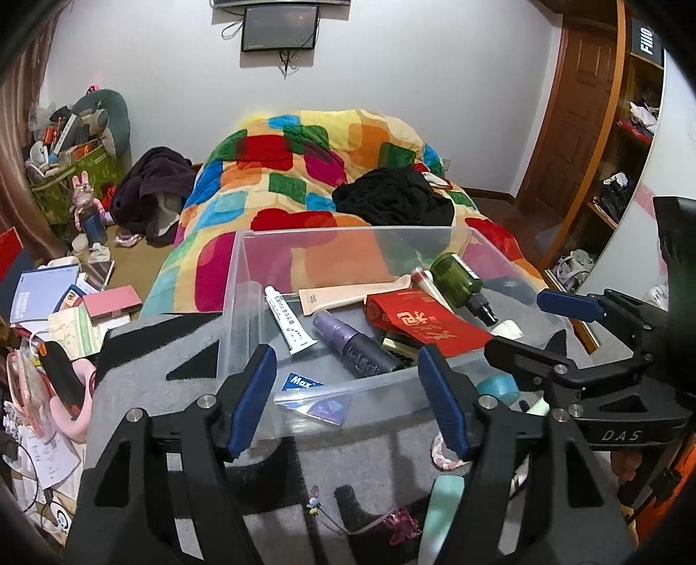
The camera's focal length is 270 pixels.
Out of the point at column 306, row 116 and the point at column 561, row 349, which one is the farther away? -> The point at column 306, row 116
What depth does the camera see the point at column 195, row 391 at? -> 16.5cm
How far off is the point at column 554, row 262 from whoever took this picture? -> 122.7cm
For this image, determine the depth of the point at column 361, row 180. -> 73.2cm
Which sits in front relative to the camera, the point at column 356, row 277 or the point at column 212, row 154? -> The point at column 356, row 277
